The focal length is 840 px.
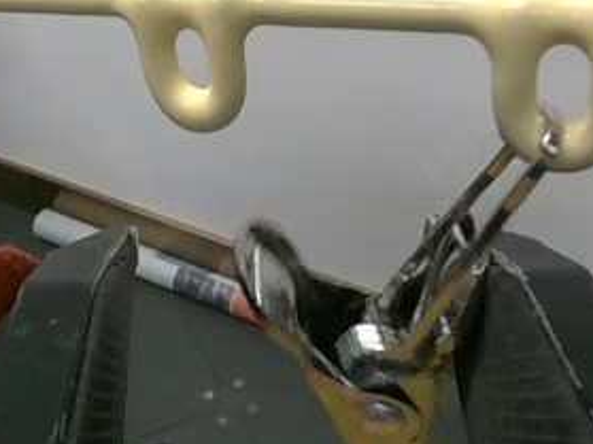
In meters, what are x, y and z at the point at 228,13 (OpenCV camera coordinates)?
(-0.008, -0.024, 0.092)

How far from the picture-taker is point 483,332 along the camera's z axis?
91 millimetres

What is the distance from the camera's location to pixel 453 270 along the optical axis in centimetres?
9.3

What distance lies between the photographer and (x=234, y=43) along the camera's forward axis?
0.312 ft

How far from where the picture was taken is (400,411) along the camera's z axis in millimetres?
106

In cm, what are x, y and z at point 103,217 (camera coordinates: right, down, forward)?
(-28.5, -0.7, 120.3)

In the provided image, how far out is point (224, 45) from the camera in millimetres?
95

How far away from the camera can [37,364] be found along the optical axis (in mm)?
72

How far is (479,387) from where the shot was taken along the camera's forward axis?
9.2cm

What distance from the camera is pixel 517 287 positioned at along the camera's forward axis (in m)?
0.085

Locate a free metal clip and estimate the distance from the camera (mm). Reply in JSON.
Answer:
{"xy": [383, 357], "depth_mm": 99}
